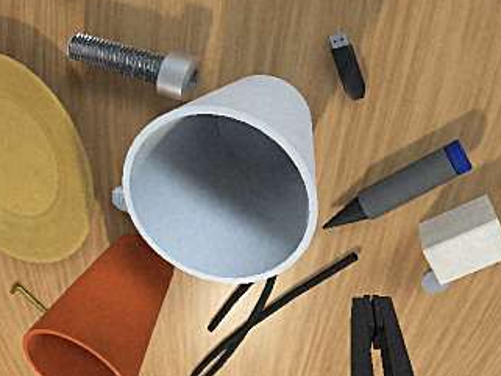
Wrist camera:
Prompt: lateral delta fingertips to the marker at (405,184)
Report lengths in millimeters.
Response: 28mm to the right, approximately.

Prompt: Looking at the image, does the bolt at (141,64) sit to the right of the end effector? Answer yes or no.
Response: no

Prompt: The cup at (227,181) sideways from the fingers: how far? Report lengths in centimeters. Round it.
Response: Looks like 7cm to the left.

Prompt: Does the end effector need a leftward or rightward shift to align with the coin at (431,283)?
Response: Right, that's it.

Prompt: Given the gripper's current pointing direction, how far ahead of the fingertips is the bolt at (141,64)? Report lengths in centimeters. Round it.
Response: Around 10cm forward.

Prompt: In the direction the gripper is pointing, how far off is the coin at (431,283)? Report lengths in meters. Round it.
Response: Still 0.10m.

